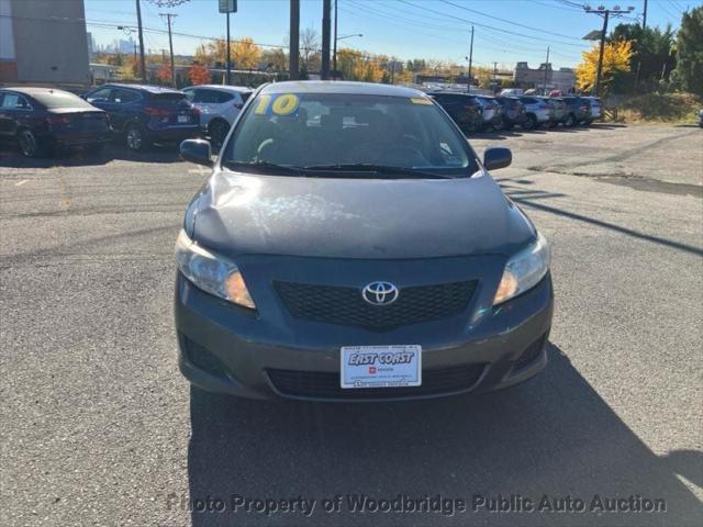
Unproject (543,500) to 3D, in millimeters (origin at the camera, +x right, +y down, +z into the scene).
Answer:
(813, 1004, 2617)

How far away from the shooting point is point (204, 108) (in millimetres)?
16391

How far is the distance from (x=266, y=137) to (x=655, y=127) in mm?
41267

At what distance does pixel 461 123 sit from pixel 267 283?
2300 centimetres

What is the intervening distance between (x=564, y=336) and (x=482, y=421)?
1386 millimetres

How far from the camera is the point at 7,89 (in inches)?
527

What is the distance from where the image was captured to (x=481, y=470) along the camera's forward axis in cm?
280

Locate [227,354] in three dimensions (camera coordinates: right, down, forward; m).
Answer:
(-0.54, 0.39, 2.68)

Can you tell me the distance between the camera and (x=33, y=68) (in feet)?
155

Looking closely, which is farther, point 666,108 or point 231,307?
point 666,108

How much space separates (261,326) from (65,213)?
6254 mm

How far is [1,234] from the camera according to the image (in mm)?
6754

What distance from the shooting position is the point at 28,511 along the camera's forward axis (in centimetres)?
244

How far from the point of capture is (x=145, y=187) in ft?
33.2

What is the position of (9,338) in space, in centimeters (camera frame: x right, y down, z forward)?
(-223, 49, 402)

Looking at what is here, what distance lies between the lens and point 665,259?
6.43 m

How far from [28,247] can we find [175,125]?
353 inches

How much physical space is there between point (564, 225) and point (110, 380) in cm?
619

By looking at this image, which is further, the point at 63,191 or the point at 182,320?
the point at 63,191

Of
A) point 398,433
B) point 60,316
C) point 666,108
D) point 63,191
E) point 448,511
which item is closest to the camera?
point 448,511

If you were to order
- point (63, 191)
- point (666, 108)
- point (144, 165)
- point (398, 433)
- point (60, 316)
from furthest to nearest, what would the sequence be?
1. point (666, 108)
2. point (144, 165)
3. point (63, 191)
4. point (60, 316)
5. point (398, 433)

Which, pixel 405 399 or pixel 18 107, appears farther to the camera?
pixel 18 107

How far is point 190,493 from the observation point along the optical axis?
2.58m
